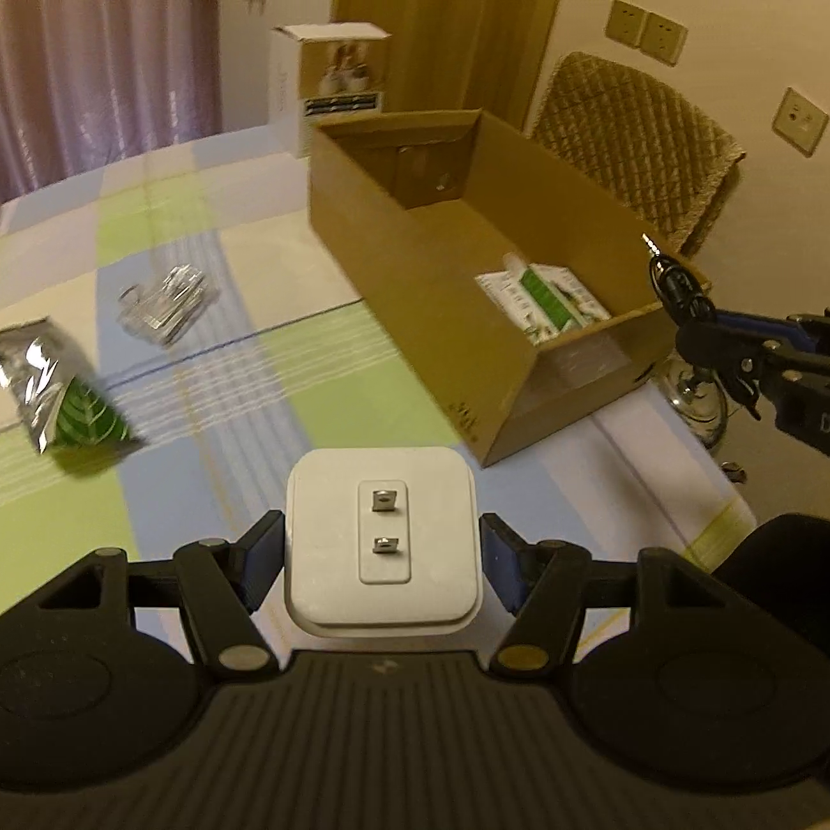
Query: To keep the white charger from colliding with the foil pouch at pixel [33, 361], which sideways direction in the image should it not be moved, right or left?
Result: Left
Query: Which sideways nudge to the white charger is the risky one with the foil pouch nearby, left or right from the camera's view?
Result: Left
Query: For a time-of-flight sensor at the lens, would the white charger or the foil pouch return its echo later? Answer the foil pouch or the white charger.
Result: The foil pouch
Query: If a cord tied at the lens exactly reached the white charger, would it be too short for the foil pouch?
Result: Yes
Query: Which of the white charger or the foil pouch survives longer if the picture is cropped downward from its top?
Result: The white charger
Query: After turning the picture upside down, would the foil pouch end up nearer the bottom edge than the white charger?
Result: Yes
